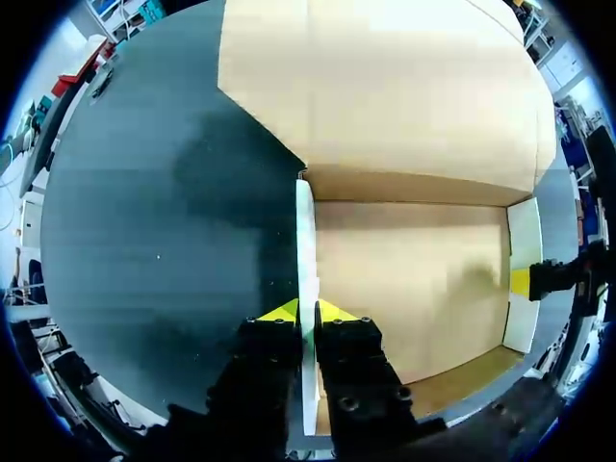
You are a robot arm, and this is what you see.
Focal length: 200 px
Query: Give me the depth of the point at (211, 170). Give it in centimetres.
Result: ~12.3 centimetres
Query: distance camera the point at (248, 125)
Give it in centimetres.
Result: ~12.8 centimetres
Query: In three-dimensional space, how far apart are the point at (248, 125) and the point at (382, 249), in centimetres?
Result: ~12.3 centimetres
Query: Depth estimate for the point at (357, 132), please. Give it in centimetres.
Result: ~7.4 centimetres
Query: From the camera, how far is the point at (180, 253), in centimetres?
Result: ~11.6 centimetres
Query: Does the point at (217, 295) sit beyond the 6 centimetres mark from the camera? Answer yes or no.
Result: Yes
